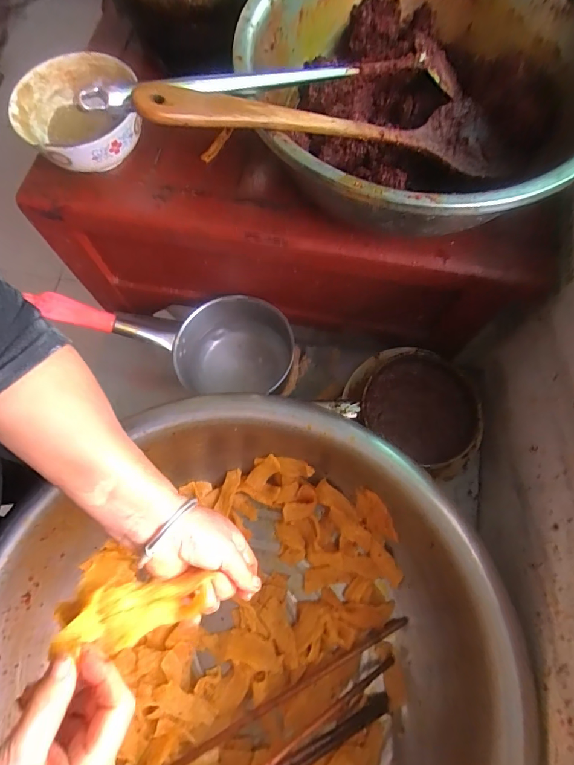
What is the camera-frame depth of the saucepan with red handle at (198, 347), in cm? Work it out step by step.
Edges: (43, 317), (288, 322)
Physical span across the line of sight ≈ 35.1 cm
Span in the image = √((288 − 43)² + (322 − 317)²) = 245 px
Focal length ≈ 420 px
Depth = focal length × physical span / span in the image = 420 × 35.1 / 245 = 60.2 cm
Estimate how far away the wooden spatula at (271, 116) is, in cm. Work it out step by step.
Edges: (132, 99), (480, 158)
Physical span across the line of sight ≈ 32.0 cm
Span in the image = √((480 − 132)² + (158 − 99)²) = 353 px
Depth = focal length × physical span / span in the image = 420 × 32.0 / 353 = 38.1 cm
